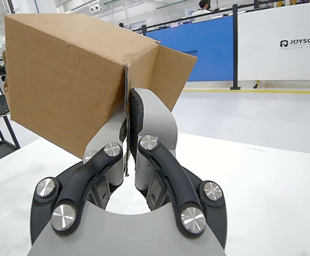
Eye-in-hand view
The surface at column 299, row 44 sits 2.08 metres from the camera.
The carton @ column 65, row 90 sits 0.11 metres from the camera.
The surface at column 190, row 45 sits 2.54 metres from the camera.
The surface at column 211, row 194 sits 0.08 metres from the camera.
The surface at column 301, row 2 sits 1.91 metres from the camera.
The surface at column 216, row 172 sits 0.38 metres from the camera.
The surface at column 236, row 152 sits 0.42 metres from the camera.
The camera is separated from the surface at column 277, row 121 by 1.74 metres.
